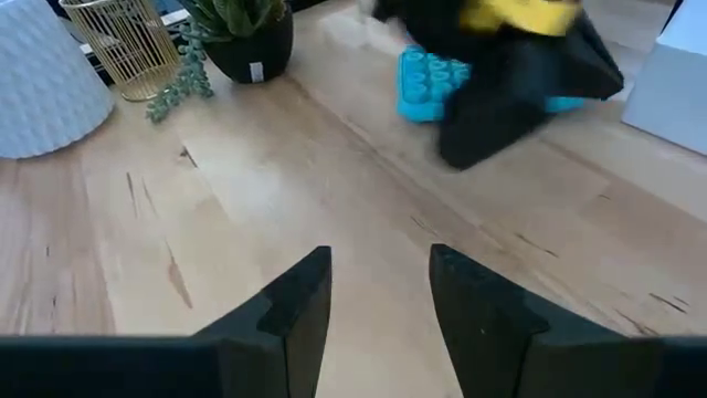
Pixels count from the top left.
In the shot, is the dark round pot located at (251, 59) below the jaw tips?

No

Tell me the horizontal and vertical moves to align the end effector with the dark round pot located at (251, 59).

Left by 0.114 m / up by 0.061 m

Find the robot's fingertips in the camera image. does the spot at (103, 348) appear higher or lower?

Lower

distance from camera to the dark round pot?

0.354 m

